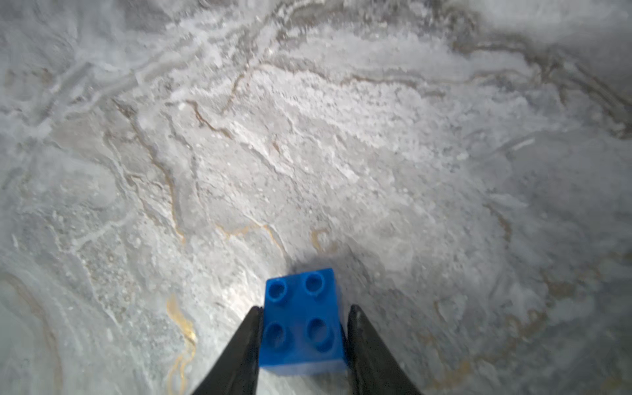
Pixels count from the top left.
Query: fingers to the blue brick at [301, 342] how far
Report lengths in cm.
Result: approx. 1.3 cm
